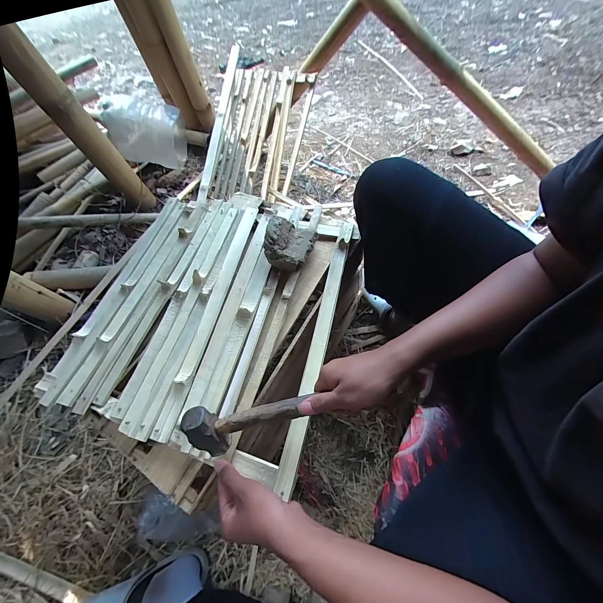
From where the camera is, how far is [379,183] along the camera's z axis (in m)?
0.463

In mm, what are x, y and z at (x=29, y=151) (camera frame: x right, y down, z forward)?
(-1289, -711, 1317)

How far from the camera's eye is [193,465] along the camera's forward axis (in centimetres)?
43.1

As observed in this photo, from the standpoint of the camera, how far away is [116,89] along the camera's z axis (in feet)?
5.854

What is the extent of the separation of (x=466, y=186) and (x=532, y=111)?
0.566 metres

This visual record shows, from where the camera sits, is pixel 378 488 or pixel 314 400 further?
pixel 378 488

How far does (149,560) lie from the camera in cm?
61.9

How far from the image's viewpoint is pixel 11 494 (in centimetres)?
69.2

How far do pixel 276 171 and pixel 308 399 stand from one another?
0.858 metres

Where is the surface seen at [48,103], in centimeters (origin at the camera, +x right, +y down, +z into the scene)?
(-74.9, -58.6, 82.5)

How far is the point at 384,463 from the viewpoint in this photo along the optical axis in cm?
63.8

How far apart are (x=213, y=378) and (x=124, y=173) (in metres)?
1.005

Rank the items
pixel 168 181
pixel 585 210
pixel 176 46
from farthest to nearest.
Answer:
pixel 168 181 > pixel 176 46 > pixel 585 210

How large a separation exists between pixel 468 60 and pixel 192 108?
1495 mm

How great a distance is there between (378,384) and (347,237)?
33.1 centimetres

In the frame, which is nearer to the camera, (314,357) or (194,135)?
(314,357)

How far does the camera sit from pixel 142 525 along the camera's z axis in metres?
0.539

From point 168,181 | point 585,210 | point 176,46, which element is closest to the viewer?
point 585,210

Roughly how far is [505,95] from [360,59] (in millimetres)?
862

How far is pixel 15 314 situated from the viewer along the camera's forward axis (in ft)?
2.663

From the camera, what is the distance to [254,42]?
6.244 ft

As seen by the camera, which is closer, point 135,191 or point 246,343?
point 246,343

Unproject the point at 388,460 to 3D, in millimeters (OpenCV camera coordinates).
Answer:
(198, 364, 637)
